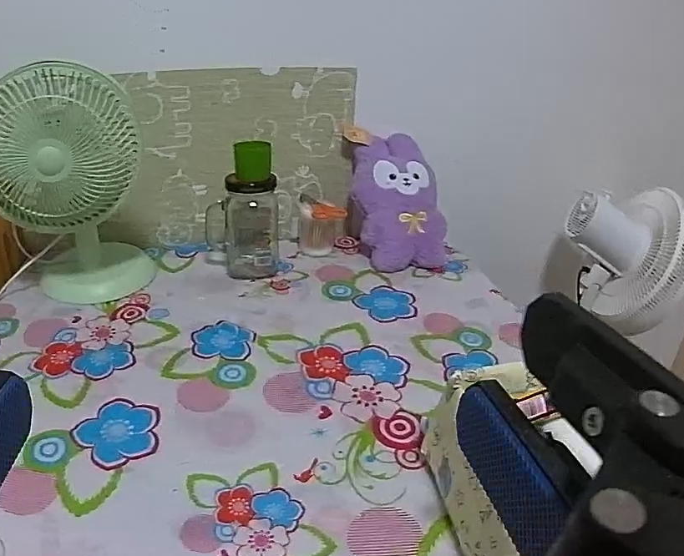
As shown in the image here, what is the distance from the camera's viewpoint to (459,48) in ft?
2.620

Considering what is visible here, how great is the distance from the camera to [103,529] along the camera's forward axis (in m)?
0.330

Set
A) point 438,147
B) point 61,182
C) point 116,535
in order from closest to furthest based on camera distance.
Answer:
point 116,535, point 61,182, point 438,147

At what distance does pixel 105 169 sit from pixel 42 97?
4.48 inches

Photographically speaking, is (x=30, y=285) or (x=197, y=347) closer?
(x=197, y=347)

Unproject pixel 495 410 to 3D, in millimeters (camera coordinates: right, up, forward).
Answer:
(33, -28, 102)

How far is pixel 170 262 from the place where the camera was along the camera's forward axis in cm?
75.3

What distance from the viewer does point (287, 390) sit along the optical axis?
0.509 metres

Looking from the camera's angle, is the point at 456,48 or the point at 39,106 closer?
the point at 39,106

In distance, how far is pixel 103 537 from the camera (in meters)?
0.324

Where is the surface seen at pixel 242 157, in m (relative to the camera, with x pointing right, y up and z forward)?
(-0.130, 0.160, 0.661)

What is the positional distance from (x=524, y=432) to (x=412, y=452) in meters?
0.372

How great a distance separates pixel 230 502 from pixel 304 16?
0.670 m

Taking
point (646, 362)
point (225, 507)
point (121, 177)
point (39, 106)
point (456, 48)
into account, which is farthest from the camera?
point (456, 48)

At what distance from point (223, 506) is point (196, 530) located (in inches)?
1.24

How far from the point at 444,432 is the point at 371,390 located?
0.477 ft

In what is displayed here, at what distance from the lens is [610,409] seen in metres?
0.075

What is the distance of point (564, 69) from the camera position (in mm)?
866

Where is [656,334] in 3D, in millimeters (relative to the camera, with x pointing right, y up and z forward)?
(901, -176, 1257)

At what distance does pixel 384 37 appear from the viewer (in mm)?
760

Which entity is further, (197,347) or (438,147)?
(438,147)

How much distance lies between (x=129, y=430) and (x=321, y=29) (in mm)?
627

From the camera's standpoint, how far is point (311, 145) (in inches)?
31.85
